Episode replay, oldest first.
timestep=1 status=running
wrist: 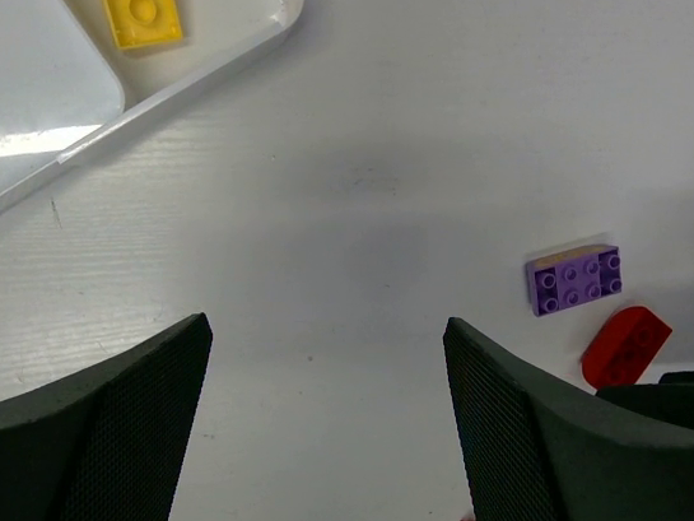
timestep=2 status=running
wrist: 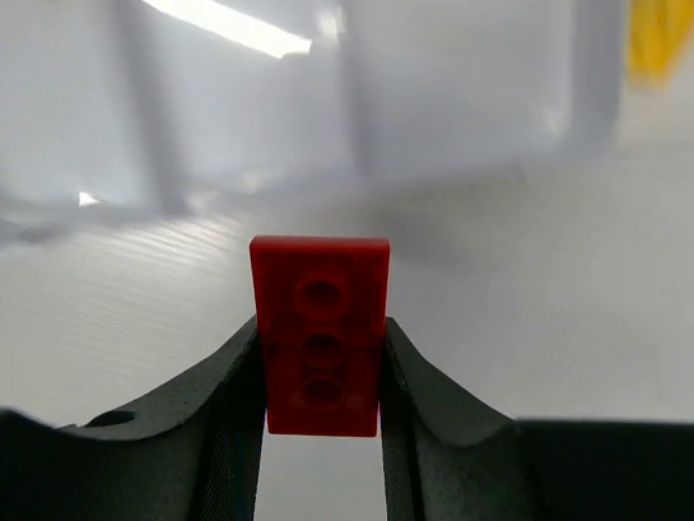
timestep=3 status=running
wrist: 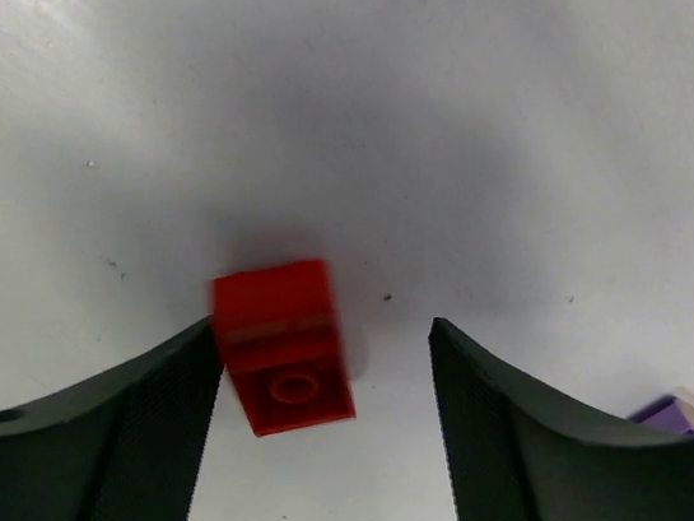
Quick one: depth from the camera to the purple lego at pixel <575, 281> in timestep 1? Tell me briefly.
About 0.312m.
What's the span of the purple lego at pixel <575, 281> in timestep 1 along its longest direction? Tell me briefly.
Maybe 0.062m.
